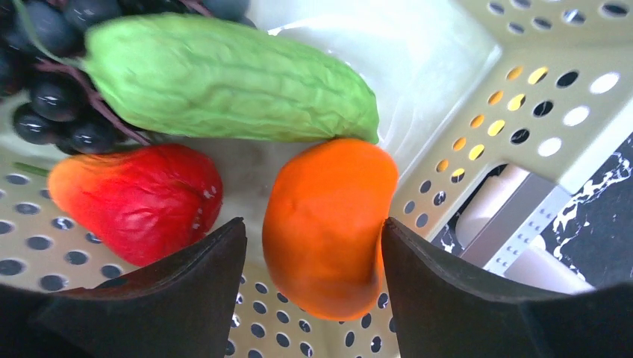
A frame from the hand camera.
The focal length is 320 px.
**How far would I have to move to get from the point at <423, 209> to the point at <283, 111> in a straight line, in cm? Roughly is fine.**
11

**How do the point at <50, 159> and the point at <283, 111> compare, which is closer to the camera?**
point at <283, 111>

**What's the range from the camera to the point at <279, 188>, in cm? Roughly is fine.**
14

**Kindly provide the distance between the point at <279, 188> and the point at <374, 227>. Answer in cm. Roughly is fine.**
4

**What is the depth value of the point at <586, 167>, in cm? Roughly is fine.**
13

